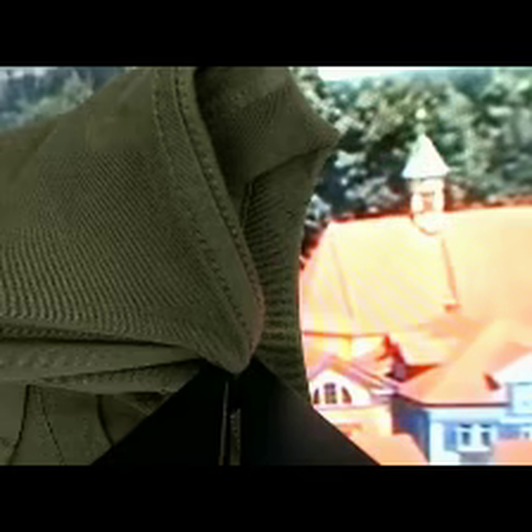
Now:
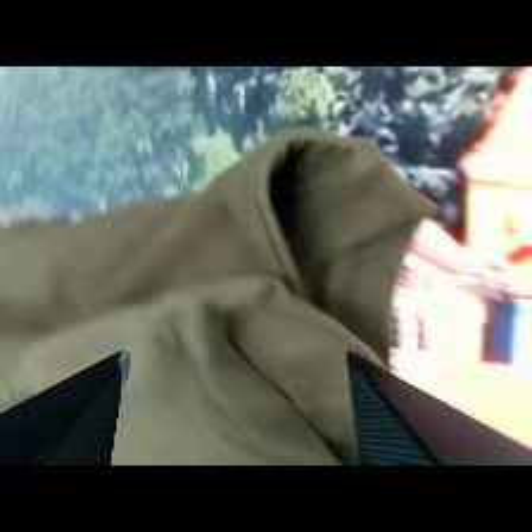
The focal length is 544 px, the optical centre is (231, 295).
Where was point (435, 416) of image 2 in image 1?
on the gripper
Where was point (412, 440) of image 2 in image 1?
on the gripper
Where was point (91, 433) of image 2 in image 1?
on the gripper
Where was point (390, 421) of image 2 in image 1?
on the gripper
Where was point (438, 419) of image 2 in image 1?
on the gripper
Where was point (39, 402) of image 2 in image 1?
on the gripper
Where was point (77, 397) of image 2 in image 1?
on the gripper
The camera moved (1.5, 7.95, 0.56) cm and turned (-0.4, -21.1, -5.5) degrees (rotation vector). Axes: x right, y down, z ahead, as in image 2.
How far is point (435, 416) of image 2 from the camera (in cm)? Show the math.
Same point in image 1: it moves with the camera, so can't triangulate
Estimated depth ≈ 14.5 cm
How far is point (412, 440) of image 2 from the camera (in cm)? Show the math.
Same point in image 1: it moves with the camera, so can't triangulate
Estimated depth ≈ 14.3 cm
